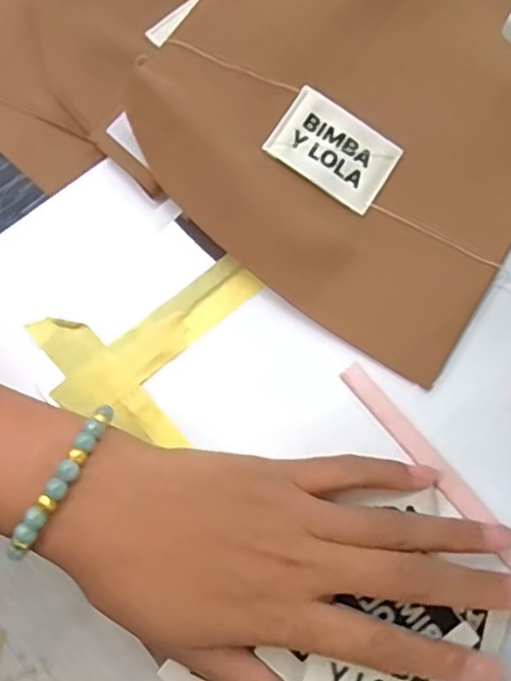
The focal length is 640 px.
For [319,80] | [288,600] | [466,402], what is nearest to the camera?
[288,600]

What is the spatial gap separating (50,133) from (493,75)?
226 mm

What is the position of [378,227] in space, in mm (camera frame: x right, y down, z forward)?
(59, -54, 318)

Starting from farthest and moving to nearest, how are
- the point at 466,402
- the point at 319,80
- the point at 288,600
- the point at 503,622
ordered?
the point at 319,80
the point at 466,402
the point at 503,622
the point at 288,600

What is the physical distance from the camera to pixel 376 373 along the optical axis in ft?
0.983

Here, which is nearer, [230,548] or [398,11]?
[230,548]

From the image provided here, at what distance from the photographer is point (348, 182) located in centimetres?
32.0

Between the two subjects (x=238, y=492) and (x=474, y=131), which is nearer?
(x=238, y=492)

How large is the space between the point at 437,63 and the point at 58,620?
0.330m

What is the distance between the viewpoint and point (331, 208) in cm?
31.8

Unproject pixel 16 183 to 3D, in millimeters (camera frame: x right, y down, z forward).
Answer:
(-120, -78, 321)

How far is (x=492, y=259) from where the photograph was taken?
31.4 centimetres

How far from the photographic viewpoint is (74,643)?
0.927 ft

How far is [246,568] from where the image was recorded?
0.784 feet

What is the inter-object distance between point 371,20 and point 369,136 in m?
0.063

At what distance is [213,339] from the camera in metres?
0.302

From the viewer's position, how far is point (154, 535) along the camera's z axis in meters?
0.234

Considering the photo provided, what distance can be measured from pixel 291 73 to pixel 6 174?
15.0cm

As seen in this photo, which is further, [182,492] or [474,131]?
[474,131]

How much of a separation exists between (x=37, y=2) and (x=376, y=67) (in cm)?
17.8

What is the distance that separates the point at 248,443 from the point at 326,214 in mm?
117

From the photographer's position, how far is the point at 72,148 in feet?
1.061

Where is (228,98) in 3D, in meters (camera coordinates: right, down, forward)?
(-0.013, -0.115, 0.314)
